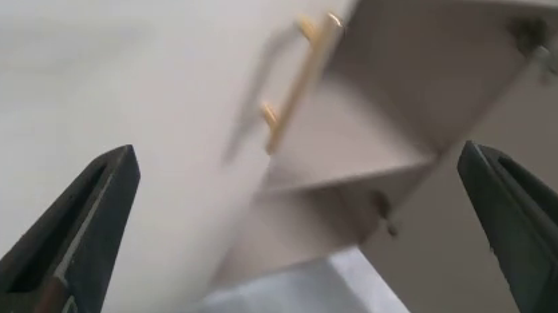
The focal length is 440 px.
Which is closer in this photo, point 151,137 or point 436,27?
point 151,137

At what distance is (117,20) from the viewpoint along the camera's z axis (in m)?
0.24

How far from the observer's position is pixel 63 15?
225 millimetres

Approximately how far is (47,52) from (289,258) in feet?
2.25

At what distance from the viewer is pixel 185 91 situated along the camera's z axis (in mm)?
314

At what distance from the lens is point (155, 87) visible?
0.30m

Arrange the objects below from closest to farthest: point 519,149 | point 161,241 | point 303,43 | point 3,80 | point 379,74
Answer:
point 3,80 < point 303,43 < point 161,241 < point 519,149 < point 379,74

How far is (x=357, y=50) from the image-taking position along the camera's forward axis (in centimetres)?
85.0

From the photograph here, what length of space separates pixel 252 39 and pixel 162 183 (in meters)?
0.16

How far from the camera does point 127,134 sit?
1.049 feet

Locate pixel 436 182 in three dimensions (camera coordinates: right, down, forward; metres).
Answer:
(0.269, 0.045, 0.749)

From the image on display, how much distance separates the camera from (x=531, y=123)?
0.61 m

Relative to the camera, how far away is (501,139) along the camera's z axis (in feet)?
2.13

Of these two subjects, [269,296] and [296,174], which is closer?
[296,174]

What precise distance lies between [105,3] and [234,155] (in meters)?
0.21

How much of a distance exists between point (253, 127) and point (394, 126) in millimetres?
440

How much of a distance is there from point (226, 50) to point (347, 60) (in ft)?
1.87

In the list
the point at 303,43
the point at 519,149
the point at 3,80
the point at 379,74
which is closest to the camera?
the point at 3,80

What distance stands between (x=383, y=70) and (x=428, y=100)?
0.360ft

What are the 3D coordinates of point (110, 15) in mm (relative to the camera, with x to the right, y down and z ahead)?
(-92, -77, 238)

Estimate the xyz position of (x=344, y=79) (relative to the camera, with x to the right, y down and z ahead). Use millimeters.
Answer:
(118, -139, 800)

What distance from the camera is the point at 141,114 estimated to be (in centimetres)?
31.1
